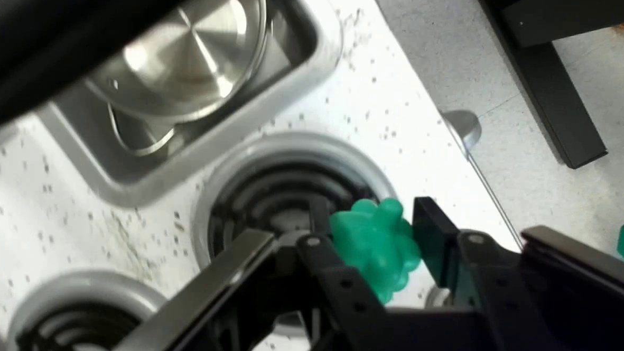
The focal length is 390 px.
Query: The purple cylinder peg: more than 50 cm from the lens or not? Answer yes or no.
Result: no purple cylinder peg in this image
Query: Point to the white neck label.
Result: white neck label not found
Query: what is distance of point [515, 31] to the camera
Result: 70.5 cm
